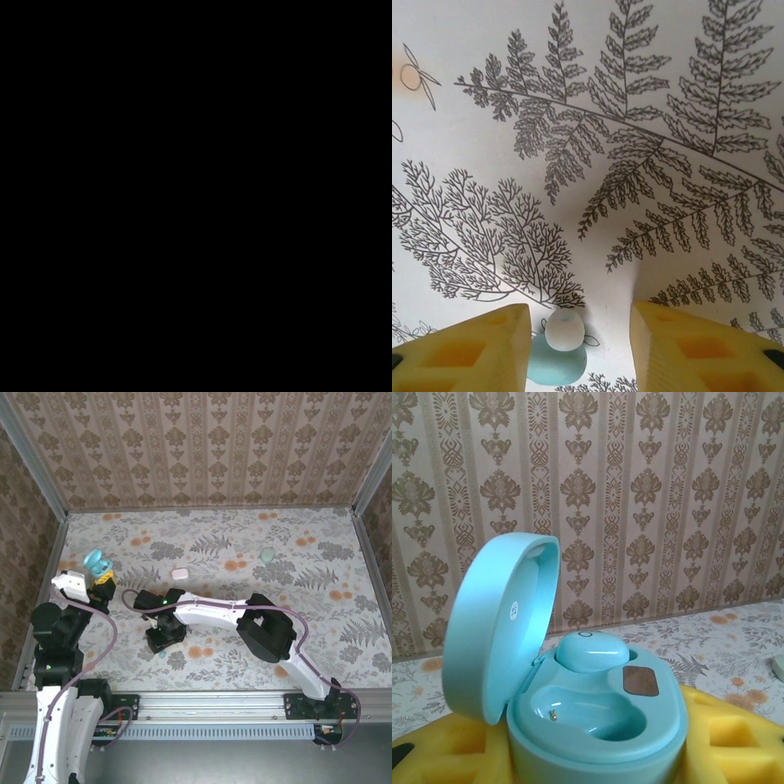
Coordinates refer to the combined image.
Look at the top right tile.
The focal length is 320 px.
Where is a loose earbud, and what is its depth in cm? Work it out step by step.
Pixel: (559, 347)
Endpoints: (545, 330), (584, 330)
Span in pixels = 584 - 545 = 39 px
Actual span: about 1.2 cm
Distance = focal length * actual span / span in pixels = 320 * 1.2 / 39 = 9.8 cm
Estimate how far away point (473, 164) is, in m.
0.092
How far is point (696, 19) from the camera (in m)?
0.063
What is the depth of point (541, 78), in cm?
7.6
